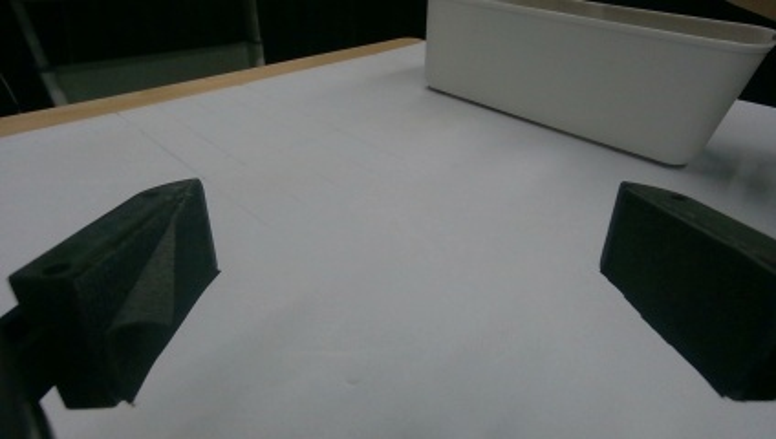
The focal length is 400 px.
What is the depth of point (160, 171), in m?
0.27
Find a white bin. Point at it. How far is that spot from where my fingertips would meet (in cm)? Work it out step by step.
Where the fingertips would meet: pixel (406, 202), depth ≈ 10.8 cm
White bin: pixel (593, 83), depth ≈ 32.0 cm
Forward = object depth - fingertip depth = 32.0 - 10.8 = 21.2 cm
Right of the fingertips ≈ 16.2 cm
Down from the fingertips ≈ -10.6 cm
Total distance = √(forward² + right² + down²) = √(21.2² + 16.2² + (-10.6)²) = 28.7 cm
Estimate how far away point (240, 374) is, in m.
0.16
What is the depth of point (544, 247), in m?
0.23
